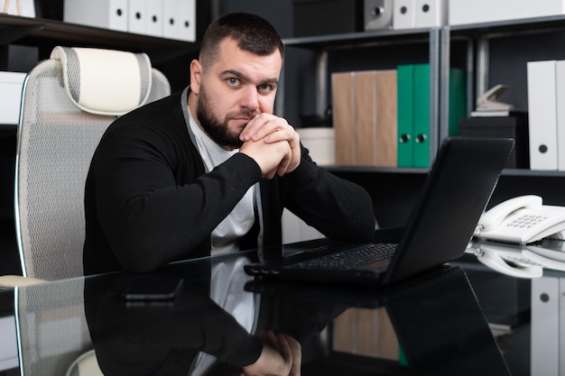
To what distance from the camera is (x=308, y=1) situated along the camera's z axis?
10.5ft

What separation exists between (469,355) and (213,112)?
43.7 inches

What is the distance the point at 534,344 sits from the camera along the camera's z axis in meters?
0.75

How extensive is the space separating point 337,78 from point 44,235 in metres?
1.72

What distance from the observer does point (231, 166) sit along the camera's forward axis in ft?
4.64

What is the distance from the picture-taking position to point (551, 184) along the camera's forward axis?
2.93 metres

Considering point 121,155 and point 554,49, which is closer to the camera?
point 121,155

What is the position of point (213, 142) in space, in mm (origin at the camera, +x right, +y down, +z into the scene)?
(-163, -107, 1775)

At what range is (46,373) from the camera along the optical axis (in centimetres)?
65

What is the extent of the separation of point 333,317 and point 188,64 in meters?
2.78

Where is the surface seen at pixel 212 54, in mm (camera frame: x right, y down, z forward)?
(-163, -310, 1743)

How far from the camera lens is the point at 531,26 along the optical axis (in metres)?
2.80

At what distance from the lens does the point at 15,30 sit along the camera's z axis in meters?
2.83

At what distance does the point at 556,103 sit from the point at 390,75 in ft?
2.15

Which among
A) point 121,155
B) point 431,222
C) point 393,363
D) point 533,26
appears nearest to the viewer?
point 393,363

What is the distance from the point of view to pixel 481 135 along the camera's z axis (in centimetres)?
275

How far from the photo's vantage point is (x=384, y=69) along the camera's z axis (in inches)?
131

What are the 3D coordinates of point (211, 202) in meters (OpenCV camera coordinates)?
(-0.13, 0.03, 1.33)

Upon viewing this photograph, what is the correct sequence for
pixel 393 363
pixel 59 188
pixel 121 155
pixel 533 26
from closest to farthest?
1. pixel 393 363
2. pixel 121 155
3. pixel 59 188
4. pixel 533 26

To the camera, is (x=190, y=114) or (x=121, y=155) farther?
(x=190, y=114)

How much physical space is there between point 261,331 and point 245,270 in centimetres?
33

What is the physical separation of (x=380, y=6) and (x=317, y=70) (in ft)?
1.81

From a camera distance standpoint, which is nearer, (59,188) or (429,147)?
(59,188)
